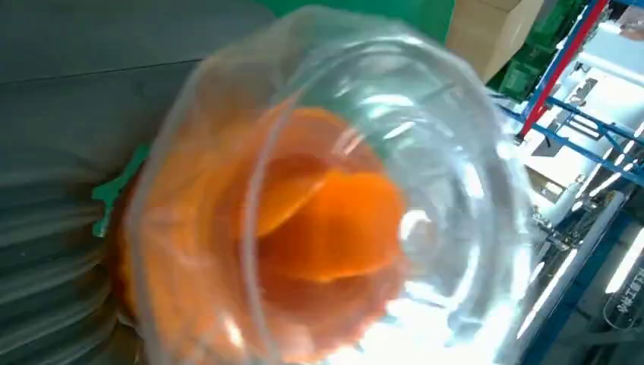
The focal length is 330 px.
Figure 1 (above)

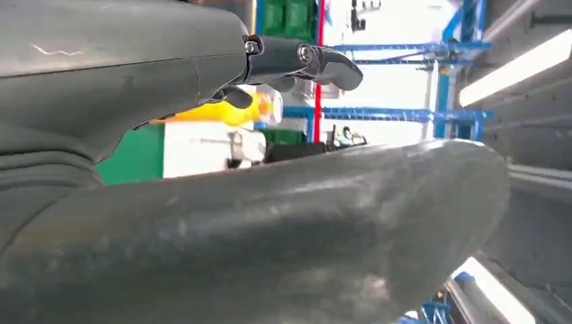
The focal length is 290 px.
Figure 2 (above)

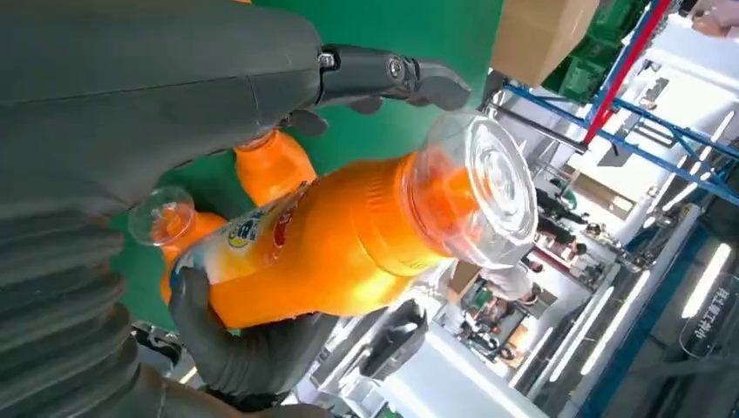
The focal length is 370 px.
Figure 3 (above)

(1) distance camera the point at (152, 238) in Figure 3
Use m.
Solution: 0.33 m
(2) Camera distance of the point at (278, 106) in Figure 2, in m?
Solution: 0.47 m
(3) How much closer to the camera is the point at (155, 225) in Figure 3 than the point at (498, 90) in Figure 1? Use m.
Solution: 2.36 m
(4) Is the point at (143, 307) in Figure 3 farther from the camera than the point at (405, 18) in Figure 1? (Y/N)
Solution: N
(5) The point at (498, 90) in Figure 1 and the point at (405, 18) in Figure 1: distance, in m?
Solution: 2.54 m
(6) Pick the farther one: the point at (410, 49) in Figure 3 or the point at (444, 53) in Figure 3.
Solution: the point at (444, 53) in Figure 3
